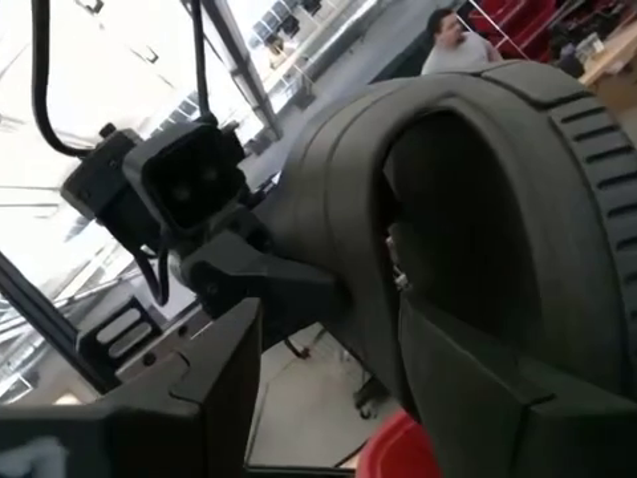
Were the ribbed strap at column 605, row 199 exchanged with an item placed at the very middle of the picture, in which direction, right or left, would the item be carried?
right
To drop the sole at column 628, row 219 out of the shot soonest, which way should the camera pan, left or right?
left
